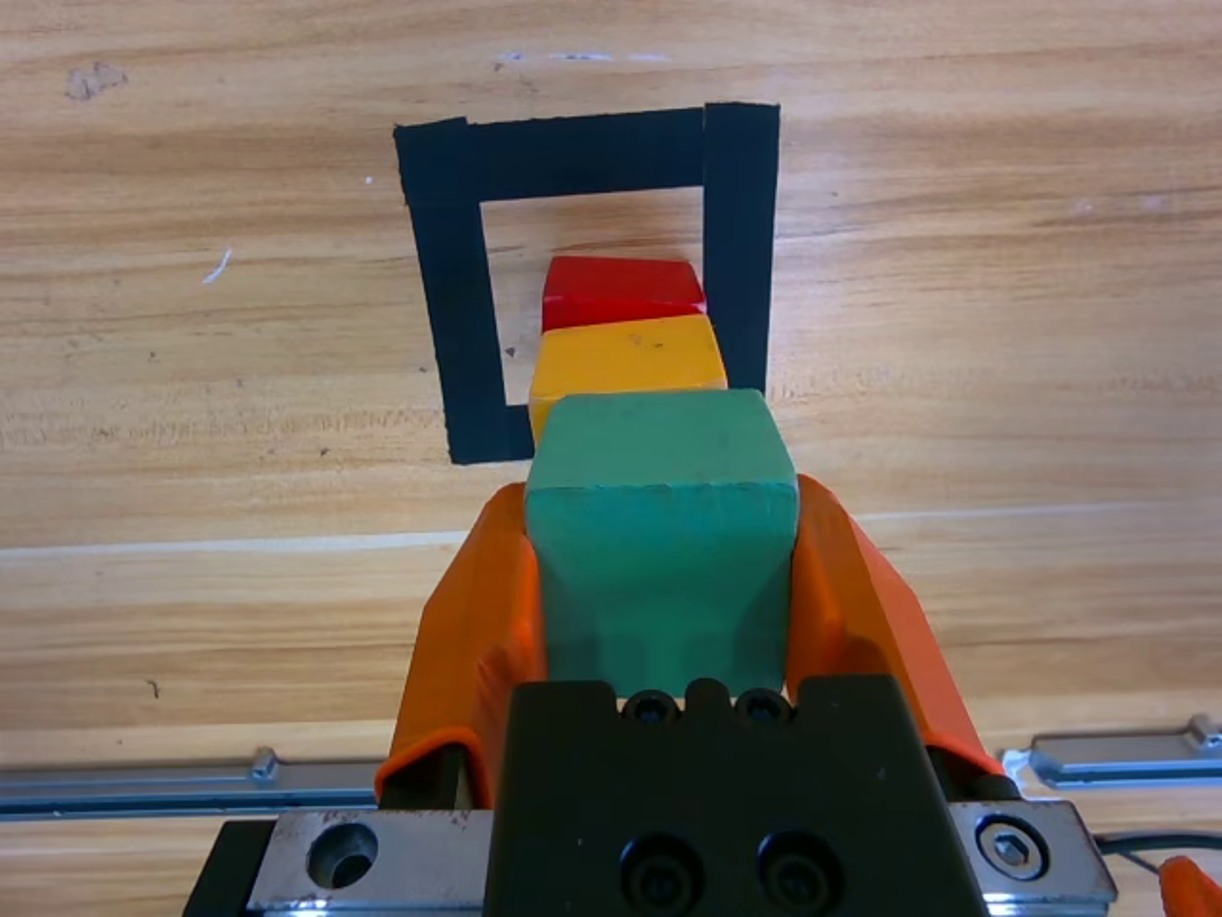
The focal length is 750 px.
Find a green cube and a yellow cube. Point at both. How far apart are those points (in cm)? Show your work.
Green cube: pixel (659, 491), depth ~ 11.1 cm
Yellow cube: pixel (655, 354), depth ~ 15.7 cm
Difference across the image ~ 2.7 cm
Depth difference = 15.7 - 11.1 = 4.6 cm
Total distance = sqrt(difference across the image**2 + depth difference**2) = sqrt(2.7**2 + 4.6**2) = 5.3 cm
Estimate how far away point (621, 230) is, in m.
0.212
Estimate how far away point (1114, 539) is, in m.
0.263
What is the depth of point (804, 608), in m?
0.111
